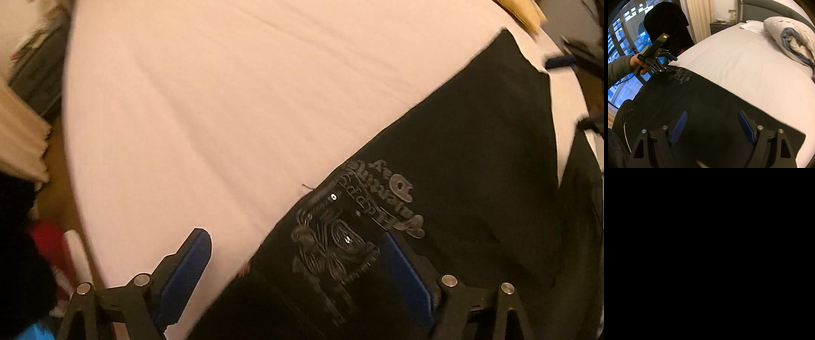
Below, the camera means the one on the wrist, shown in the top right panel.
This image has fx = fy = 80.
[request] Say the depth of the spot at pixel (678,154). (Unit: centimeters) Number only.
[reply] 11.2
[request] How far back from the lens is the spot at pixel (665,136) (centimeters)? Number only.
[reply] 5.8
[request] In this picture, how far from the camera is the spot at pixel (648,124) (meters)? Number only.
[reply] 0.159
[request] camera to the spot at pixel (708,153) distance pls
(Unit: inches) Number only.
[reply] 4.5
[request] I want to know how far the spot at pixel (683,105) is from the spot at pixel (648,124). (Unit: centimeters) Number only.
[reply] 13.6
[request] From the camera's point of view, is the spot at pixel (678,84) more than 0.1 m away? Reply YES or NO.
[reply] YES.
